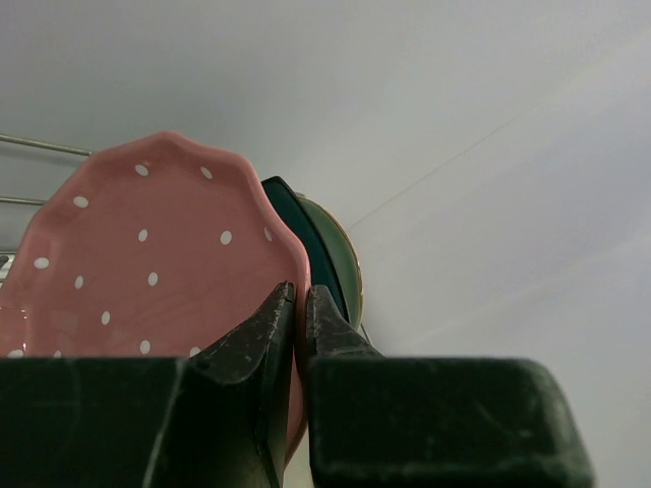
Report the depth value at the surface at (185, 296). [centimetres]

18.3 centimetres

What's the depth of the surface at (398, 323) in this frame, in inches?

29.3 inches

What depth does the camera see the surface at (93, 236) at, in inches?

8.1 inches

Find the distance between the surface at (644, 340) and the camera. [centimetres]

55.3 centimetres

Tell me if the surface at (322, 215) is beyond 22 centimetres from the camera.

yes

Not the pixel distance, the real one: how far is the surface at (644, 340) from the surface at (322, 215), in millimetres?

515 millimetres

